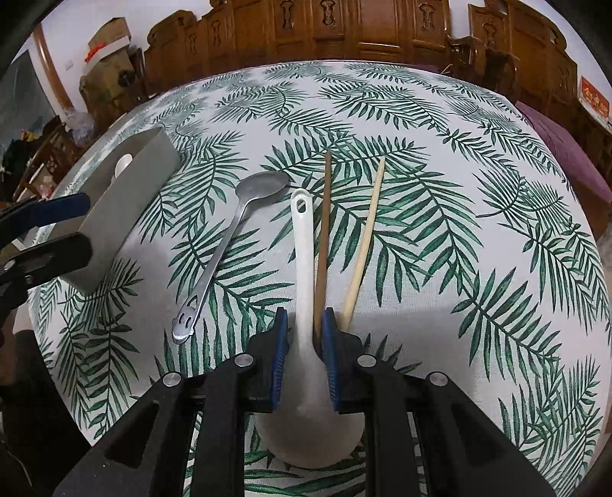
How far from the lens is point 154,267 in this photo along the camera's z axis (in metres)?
0.170

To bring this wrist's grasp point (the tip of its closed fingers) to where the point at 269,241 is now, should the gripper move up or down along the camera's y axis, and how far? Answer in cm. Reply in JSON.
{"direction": "up", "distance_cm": 4.8}

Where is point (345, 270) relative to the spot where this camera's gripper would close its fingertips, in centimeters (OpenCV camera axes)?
(2.5, -2.9, 1.6)

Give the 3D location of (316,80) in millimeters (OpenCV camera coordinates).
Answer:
(22, -337, 354)

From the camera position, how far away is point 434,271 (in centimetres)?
13.5

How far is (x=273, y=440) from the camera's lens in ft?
0.301

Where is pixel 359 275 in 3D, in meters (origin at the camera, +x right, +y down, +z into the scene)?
(0.034, 0.011, 0.141)

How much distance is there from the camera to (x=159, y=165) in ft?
0.712

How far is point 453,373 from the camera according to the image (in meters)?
0.101

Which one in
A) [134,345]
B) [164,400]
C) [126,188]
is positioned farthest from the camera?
[126,188]

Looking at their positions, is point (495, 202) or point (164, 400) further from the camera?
point (495, 202)

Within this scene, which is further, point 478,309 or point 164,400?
point 478,309

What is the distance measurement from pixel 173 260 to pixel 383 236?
162mm

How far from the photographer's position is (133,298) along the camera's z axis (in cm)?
15.7

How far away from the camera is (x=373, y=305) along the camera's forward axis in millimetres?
131

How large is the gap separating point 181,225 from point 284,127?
16.5cm

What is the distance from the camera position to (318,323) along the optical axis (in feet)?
0.416

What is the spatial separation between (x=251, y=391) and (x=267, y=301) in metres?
0.076

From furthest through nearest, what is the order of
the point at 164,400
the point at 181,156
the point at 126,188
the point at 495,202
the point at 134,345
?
the point at 181,156
the point at 126,188
the point at 495,202
the point at 134,345
the point at 164,400

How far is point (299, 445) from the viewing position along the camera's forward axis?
9.1 cm

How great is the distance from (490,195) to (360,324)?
0.170 metres

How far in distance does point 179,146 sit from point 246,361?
330 millimetres

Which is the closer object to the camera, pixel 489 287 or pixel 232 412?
pixel 232 412

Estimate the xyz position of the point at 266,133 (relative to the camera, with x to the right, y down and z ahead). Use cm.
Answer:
(-4.6, -14.8, 25.1)

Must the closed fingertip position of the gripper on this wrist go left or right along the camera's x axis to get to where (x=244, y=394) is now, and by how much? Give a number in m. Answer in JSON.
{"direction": "left", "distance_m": 0.021}

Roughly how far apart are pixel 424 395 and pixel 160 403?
0.084 metres

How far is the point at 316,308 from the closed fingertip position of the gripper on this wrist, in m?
0.010
